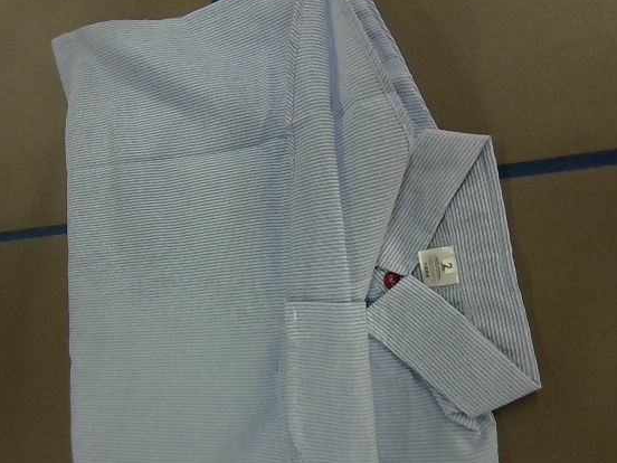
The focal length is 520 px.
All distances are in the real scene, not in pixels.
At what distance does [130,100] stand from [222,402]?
28.4 cm

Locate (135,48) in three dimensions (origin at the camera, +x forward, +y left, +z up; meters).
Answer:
(0.462, 0.155, 0.164)

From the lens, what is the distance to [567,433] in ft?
1.046

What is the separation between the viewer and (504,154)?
13.80 inches

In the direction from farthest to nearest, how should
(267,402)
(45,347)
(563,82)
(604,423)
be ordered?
(45,347) > (267,402) > (563,82) > (604,423)

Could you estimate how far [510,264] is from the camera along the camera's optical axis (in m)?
0.338

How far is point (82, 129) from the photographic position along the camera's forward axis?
0.490 meters

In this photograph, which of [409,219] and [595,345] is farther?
[409,219]

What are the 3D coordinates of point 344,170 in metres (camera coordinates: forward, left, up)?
(0.377, -0.026, 0.044)

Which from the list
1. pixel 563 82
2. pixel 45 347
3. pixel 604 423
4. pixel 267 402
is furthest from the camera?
pixel 45 347

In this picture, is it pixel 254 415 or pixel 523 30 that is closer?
pixel 523 30

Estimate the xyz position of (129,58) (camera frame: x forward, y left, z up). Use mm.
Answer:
(469, 163, 157)

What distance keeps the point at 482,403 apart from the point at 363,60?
247 millimetres

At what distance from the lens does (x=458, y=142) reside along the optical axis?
35.9 cm

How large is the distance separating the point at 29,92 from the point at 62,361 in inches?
11.14

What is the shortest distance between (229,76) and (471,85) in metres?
0.200

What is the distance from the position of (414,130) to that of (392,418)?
20.3 centimetres

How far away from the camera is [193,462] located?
0.406 m

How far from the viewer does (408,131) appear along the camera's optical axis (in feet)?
1.183

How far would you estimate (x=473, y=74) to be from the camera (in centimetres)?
36.5

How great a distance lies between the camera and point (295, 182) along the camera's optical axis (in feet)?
1.300

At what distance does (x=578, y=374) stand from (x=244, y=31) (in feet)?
1.188

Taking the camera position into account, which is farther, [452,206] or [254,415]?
[254,415]
